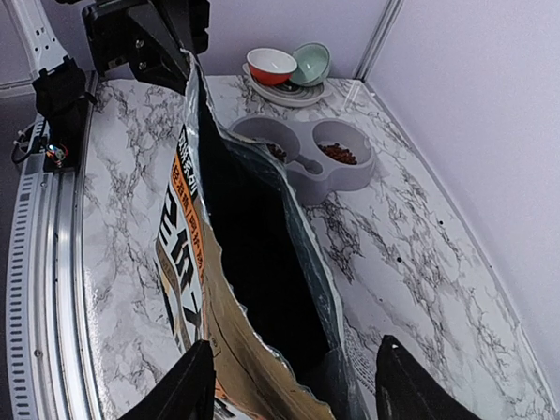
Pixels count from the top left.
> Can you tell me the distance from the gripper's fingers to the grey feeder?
44.7 cm
